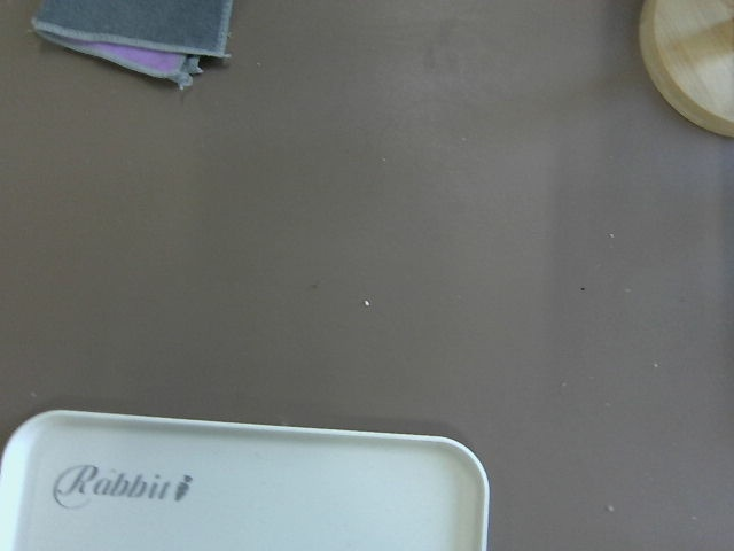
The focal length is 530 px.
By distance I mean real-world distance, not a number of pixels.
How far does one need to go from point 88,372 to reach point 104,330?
0.096 ft

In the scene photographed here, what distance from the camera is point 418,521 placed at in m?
0.341

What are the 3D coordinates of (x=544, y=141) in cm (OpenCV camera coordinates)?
(12.5, -9.4, 37.8)

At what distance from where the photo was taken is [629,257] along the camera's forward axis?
1.209 feet

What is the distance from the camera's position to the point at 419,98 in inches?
14.93

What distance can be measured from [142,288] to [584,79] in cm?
34.4

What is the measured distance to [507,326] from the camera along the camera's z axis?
360mm

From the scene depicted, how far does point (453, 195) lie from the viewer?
0.371m

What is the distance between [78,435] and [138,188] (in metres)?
0.167

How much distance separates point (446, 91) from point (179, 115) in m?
0.190

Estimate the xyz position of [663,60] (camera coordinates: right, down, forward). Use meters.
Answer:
(0.210, -0.152, 0.377)

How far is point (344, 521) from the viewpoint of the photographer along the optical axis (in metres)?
0.340

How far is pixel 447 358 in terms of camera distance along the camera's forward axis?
14.03 inches

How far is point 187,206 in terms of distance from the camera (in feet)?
1.197

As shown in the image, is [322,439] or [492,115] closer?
[322,439]

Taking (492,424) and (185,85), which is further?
(185,85)

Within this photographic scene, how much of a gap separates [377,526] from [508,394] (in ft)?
0.395

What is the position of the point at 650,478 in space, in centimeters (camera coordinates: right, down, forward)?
(18.7, 13.5, 35.0)

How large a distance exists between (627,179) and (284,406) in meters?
0.286

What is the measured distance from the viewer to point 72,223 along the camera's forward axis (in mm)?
361
